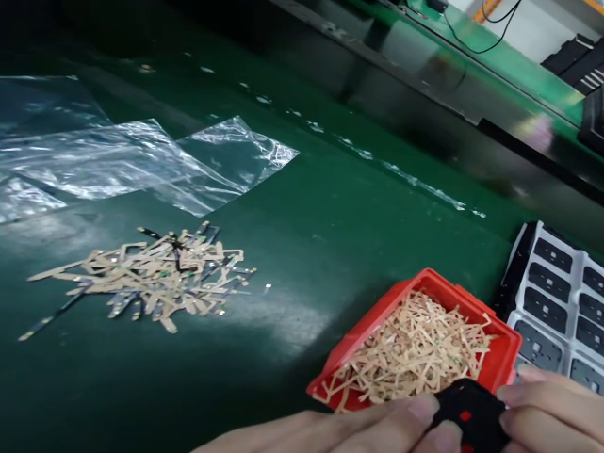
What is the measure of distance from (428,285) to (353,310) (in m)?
0.077

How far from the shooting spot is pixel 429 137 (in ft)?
2.877

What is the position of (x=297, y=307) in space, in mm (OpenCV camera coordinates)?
(0, 90, 287)

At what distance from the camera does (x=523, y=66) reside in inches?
27.71

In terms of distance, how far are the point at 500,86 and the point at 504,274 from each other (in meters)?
0.728

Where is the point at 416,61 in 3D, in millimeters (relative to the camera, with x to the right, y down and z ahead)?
(283, -598, 692)

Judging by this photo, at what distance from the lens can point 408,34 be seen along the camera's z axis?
2.168ft

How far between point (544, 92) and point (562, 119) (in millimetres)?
154

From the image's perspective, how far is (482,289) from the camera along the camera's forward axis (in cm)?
31.7

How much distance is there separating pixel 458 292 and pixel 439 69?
817 millimetres

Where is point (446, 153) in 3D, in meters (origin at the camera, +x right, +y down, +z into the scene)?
(0.461, -0.318, 0.880)

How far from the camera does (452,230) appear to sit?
341mm

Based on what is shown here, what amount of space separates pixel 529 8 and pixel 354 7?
214.8 centimetres

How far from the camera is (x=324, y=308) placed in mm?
291

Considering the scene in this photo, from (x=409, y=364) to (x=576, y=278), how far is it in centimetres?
30.2

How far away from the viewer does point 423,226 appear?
0.337m

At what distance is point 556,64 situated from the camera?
169.5 cm

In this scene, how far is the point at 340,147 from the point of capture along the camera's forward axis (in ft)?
1.262
